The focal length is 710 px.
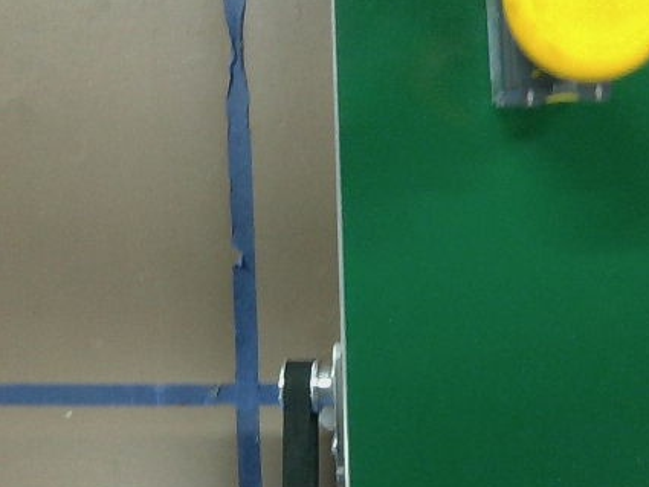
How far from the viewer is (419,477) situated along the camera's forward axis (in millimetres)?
233

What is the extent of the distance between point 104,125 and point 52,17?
4.9 centimetres

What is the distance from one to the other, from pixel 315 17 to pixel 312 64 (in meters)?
0.019

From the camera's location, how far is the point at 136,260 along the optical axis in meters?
0.314

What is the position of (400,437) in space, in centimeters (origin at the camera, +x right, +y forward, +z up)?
(2.5, 23.2, -6.4)

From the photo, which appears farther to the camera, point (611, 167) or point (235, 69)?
point (235, 69)

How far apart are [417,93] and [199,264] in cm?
13.4

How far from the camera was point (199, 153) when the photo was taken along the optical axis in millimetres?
306

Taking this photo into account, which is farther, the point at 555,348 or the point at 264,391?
the point at 264,391

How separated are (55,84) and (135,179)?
5.1cm

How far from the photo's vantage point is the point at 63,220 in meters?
0.317

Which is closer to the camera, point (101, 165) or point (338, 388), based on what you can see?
point (338, 388)

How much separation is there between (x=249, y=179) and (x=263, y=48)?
0.054 meters

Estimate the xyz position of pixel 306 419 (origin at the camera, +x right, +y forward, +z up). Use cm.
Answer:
(-0.7, 26.4, -6.5)

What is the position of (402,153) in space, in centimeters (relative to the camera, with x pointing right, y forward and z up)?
(2.5, 22.4, 2.9)

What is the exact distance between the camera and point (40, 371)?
0.325m

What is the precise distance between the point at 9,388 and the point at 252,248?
0.416 ft

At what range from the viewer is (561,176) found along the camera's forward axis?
21.9 cm

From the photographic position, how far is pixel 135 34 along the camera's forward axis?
30.5 cm

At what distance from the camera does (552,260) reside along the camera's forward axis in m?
0.222

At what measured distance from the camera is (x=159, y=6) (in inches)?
11.92
